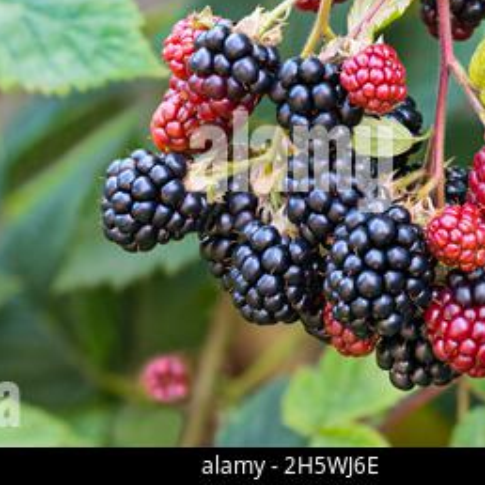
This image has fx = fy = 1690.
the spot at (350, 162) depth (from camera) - 316 millimetres
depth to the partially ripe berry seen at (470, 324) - 304 millimetres
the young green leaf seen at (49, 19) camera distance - 434 millimetres
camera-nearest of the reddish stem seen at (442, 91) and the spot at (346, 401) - the reddish stem seen at (442, 91)
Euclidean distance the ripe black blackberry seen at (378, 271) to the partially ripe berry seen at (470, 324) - 20 millimetres
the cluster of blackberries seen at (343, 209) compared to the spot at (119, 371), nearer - the cluster of blackberries seen at (343, 209)
